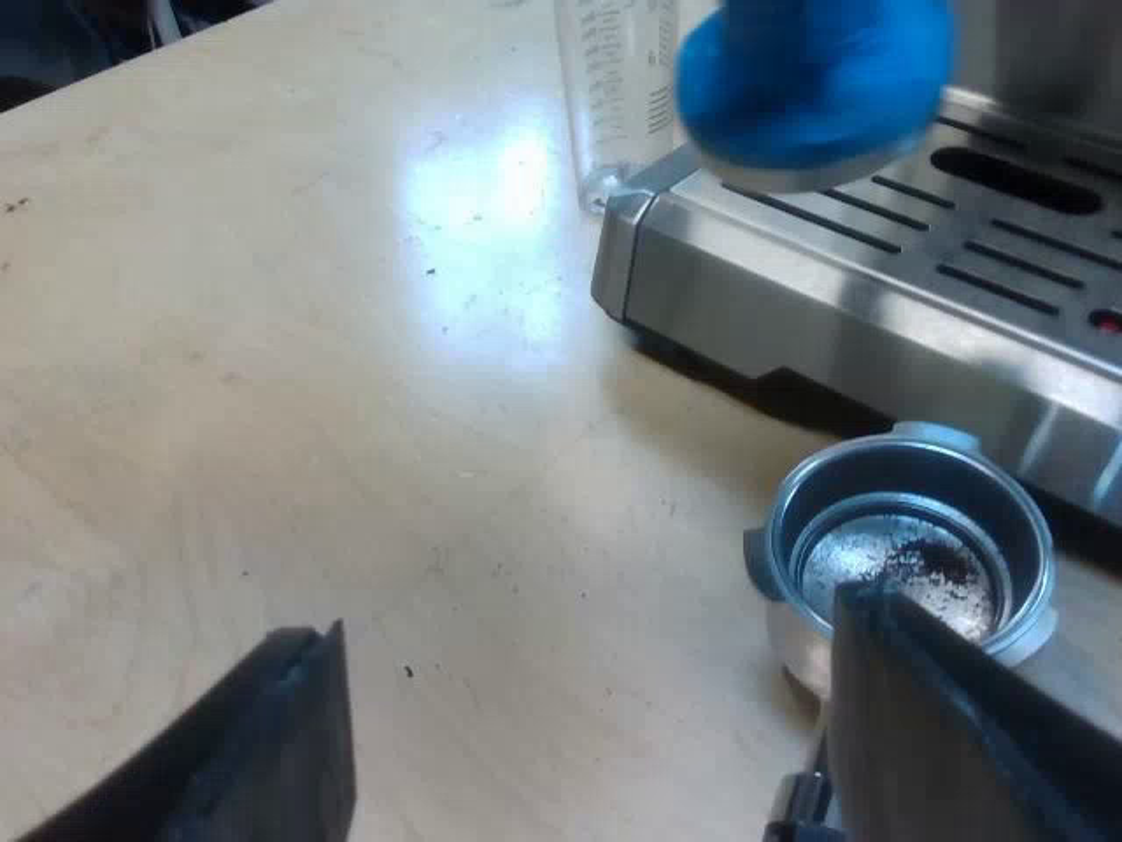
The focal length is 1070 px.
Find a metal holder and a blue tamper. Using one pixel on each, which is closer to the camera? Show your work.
Metal holder: at (912, 553), depth: about 25.0 cm
Blue tamper: at (816, 79), depth: about 18.4 cm
Comparison: 18.4 < 25.0
Closer: blue tamper
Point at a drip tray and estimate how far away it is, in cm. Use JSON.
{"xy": [912, 228], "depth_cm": 33.1}
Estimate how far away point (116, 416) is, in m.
0.381
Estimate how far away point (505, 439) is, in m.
0.358
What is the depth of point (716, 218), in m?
0.344
